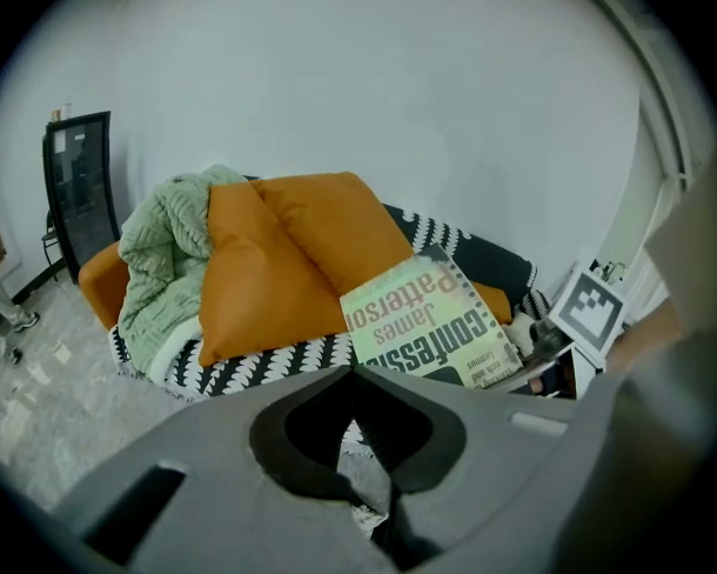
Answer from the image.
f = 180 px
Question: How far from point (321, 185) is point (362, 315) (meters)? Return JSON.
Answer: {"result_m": 0.31}

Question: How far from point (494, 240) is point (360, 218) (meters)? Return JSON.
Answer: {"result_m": 0.67}

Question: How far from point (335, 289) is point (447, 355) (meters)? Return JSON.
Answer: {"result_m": 0.26}

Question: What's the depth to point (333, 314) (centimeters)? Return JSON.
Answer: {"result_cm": 39}

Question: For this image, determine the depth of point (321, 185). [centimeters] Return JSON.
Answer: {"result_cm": 36}

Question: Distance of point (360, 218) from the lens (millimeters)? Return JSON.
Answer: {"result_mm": 416}

